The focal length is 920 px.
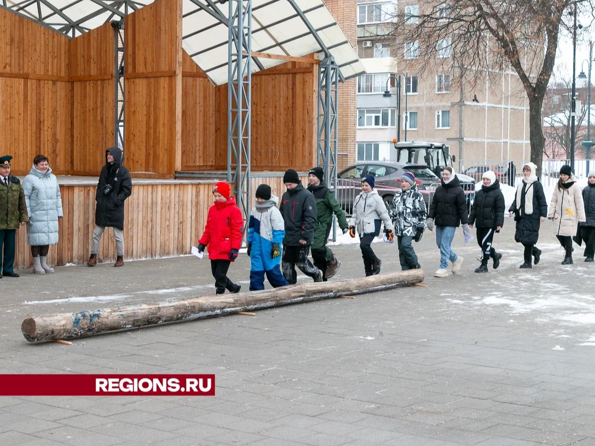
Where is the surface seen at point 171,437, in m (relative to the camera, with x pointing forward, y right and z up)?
(5.50, -0.75, -1.29)

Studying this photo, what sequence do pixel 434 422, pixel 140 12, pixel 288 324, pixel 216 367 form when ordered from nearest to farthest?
pixel 434 422 → pixel 216 367 → pixel 288 324 → pixel 140 12

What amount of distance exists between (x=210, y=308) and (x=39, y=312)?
6.62 feet

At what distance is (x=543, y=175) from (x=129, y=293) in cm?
2941

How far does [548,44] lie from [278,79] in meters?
12.5

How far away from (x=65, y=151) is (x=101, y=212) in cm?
1051

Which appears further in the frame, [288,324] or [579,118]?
[579,118]

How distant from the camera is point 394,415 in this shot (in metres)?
6.11

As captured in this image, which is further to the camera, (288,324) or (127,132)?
(127,132)

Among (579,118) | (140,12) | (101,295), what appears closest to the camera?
(101,295)

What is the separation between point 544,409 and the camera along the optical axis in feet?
20.7

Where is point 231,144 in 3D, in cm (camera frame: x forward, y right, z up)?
(1805, -130, 154)

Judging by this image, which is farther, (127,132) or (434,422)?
(127,132)

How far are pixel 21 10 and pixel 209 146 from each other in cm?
619

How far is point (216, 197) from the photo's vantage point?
10.9m

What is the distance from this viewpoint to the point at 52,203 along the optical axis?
45.9 ft

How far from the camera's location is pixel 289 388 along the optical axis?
6.82 m

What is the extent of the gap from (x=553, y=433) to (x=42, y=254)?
1005 centimetres

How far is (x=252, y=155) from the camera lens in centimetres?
2327

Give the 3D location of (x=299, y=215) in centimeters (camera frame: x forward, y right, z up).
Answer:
(1177, 3, 9)

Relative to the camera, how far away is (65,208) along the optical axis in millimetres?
15073

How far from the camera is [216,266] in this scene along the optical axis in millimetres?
11073

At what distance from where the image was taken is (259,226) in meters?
11.2
